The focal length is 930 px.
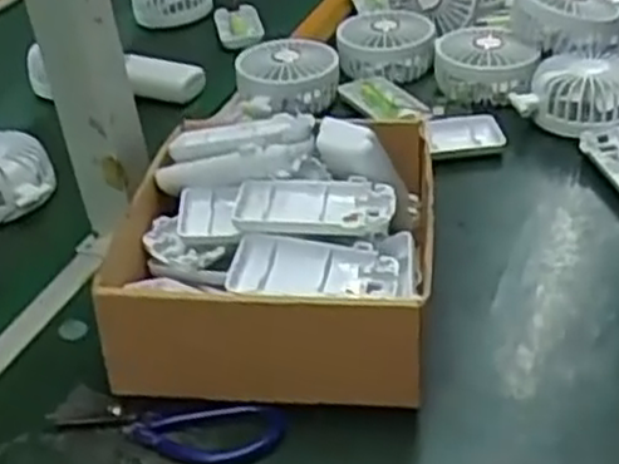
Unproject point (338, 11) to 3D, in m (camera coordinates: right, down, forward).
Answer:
(0.031, -0.240, 1.002)

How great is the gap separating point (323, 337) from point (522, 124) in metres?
0.342

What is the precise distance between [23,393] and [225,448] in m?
0.125

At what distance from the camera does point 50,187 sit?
0.704m

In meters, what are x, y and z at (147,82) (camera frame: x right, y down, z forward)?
(-0.147, -0.136, 0.833)

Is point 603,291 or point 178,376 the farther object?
point 603,291

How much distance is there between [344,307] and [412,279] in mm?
99

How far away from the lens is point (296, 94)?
76.5 centimetres

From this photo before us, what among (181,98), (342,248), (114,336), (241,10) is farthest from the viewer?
(241,10)

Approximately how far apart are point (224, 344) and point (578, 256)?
0.254m

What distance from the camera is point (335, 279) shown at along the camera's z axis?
0.536m

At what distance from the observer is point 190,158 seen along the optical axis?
59.3cm

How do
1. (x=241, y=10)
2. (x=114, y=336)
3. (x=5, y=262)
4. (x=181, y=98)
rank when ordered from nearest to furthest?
1. (x=114, y=336)
2. (x=5, y=262)
3. (x=181, y=98)
4. (x=241, y=10)

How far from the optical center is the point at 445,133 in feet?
2.393

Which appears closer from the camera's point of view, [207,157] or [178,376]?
[178,376]

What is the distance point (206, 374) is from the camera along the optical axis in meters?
0.493

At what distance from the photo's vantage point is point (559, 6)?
2.494ft

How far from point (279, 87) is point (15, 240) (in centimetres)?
23.9

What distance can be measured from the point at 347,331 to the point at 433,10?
47.3cm

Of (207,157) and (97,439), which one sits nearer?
(97,439)

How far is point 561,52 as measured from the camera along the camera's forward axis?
77.1cm

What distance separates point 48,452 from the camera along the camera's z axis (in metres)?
0.492

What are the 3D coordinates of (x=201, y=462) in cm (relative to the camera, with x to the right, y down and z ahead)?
(-5.6, 11.9, 47.9)
